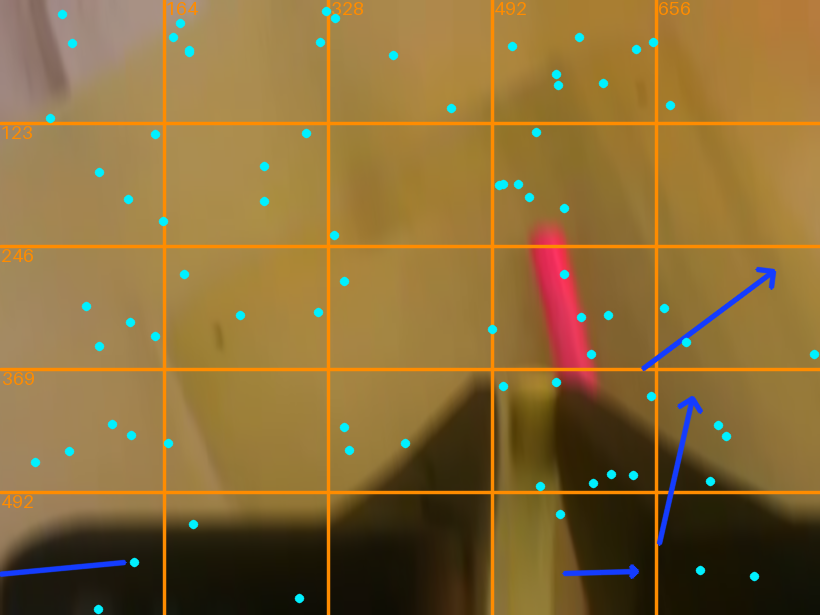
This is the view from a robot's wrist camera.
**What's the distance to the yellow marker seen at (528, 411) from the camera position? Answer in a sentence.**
From the viewpoint of this photo, the yellow marker seen at (528, 411) is 4 in away.

